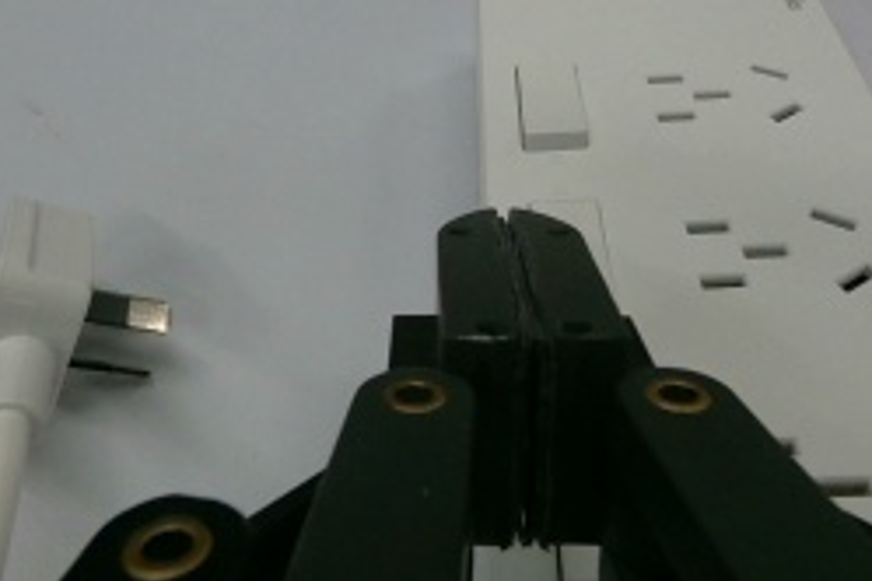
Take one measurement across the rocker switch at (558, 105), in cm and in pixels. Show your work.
Real size ≈ 1.4 cm
Opposite edges: (520, 105), (583, 105)
Size in pixels = 583 - 520 = 63 px
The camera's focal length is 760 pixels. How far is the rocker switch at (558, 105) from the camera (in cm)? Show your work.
Distance = focal length × real size / size in pixels = 760 × 1.4 / 63 = 16.9 cm
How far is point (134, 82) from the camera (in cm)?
23.1
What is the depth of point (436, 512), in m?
0.06
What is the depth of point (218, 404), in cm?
15.6
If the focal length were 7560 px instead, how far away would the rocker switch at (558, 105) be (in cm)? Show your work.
Distance = focal length × real size / size in pixels = 7560 × 1.4 / 63 = 168.0 cm
